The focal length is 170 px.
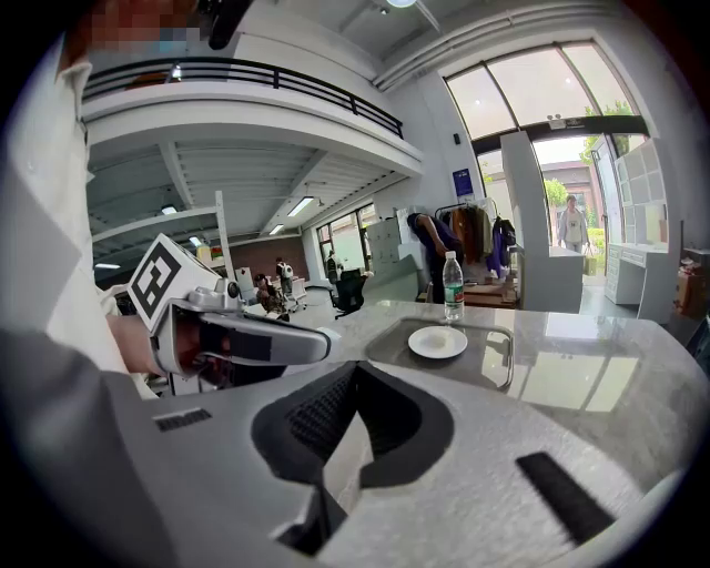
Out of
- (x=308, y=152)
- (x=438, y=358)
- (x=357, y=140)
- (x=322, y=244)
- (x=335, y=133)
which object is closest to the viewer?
(x=438, y=358)

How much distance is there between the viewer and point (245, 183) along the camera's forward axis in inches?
96.74

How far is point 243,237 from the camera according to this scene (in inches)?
192.18

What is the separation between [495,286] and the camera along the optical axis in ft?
6.488

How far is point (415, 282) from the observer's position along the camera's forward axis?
277.0 cm

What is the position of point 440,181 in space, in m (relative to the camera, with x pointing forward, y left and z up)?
(2.676, -1.567, 1.800)

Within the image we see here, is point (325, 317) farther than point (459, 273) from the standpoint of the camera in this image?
Yes

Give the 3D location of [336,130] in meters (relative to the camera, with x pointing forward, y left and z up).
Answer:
(1.667, 0.253, 1.830)

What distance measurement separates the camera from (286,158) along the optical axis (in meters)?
2.132

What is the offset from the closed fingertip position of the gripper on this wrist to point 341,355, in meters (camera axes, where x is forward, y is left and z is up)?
(0.346, 0.039, -0.171)

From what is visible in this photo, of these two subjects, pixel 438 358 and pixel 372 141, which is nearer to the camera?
pixel 438 358

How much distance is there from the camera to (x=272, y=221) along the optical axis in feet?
14.447

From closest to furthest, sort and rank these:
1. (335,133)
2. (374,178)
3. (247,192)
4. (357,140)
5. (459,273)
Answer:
(459,273) → (335,133) → (357,140) → (247,192) → (374,178)

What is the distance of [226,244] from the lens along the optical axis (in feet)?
3.555

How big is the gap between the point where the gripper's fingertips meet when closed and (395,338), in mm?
421

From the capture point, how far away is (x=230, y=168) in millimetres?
1878

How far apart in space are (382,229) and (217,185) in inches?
128.62

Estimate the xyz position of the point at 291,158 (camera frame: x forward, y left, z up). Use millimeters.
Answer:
(2159, 1018, 1849)

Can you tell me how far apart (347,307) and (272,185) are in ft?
9.111

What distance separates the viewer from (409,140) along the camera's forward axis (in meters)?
2.852

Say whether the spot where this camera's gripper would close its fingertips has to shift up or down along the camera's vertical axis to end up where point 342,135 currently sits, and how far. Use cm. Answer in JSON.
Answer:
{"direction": "up", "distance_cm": 183.6}

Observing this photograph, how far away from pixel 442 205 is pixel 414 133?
1.703 meters

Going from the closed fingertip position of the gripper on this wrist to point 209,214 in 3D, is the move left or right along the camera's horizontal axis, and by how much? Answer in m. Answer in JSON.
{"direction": "left", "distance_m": 1.181}

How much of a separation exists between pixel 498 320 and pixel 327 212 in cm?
530.8

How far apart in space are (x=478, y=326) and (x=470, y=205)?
2697 millimetres

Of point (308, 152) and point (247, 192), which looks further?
point (247, 192)

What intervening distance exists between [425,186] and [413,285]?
197.4cm
